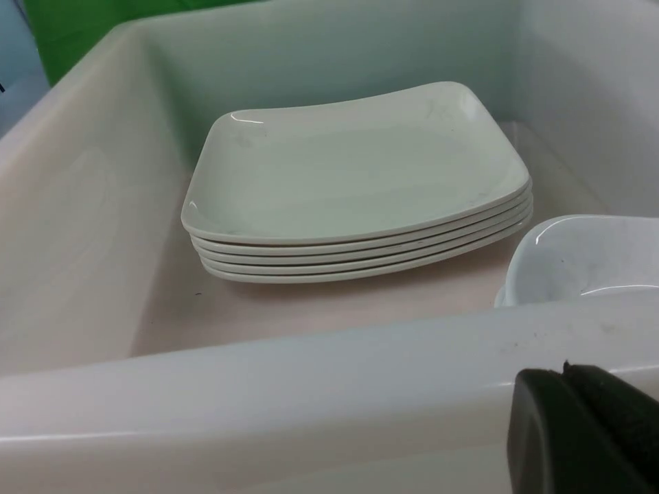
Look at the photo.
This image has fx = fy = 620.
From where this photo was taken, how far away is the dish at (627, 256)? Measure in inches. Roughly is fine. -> Roughly 12 in.
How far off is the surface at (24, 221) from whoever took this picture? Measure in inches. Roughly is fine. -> Its depth is about 12 in.
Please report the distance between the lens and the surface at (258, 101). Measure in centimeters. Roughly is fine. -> I'd say 59 cm.
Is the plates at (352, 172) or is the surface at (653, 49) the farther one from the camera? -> It's the plates at (352, 172).
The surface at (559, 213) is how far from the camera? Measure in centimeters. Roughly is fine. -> It's about 46 cm away.
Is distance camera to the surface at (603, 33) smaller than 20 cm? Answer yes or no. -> No.
